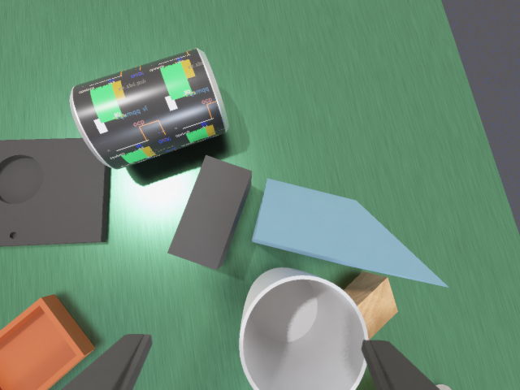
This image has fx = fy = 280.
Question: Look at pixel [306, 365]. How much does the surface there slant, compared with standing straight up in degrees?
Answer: 2

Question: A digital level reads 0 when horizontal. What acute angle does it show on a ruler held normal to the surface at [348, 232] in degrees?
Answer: 24

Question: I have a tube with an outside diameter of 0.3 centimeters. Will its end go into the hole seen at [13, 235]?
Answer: Yep.

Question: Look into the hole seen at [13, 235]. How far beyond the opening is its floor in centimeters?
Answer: 0.3

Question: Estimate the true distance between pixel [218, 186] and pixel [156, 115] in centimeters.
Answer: 7.2

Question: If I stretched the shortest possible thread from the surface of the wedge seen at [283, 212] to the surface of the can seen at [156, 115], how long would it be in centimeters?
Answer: 5.8

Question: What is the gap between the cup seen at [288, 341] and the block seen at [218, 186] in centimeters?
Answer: 3.0

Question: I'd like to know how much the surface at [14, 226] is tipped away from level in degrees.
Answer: 0

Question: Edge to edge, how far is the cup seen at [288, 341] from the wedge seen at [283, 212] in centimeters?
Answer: 1.2

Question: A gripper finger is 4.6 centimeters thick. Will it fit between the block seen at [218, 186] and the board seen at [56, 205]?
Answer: Yep.

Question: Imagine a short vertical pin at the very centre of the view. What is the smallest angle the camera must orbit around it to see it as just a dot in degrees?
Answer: 10

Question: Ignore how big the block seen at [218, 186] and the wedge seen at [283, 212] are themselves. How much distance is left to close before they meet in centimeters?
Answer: 1.4

